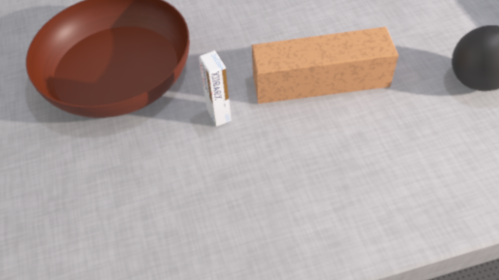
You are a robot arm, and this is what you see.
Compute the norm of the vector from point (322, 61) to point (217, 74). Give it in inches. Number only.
2.9
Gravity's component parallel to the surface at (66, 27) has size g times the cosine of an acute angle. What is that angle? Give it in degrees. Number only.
25
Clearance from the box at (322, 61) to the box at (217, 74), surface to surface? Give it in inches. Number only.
0.9
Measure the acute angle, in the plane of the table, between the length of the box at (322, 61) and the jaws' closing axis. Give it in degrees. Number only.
2
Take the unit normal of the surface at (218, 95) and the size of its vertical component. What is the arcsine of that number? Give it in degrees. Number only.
0
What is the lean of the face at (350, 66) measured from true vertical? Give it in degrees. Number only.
2
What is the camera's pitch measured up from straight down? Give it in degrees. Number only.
38
